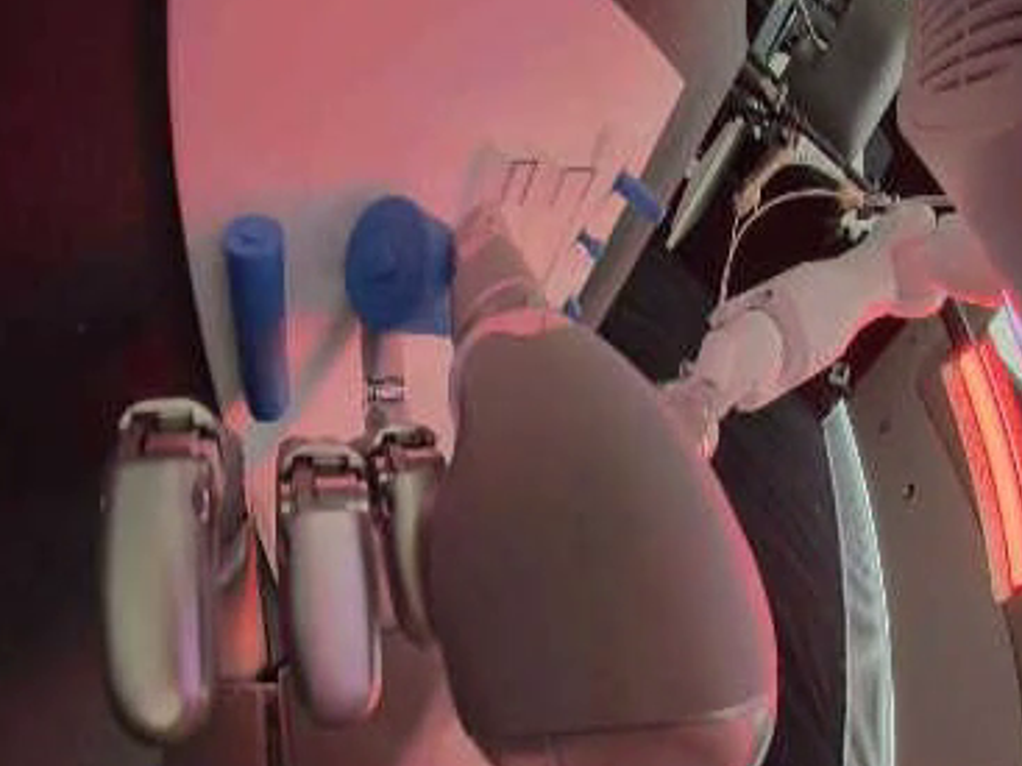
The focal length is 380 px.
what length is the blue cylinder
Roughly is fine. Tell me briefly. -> 47 millimeters or so.
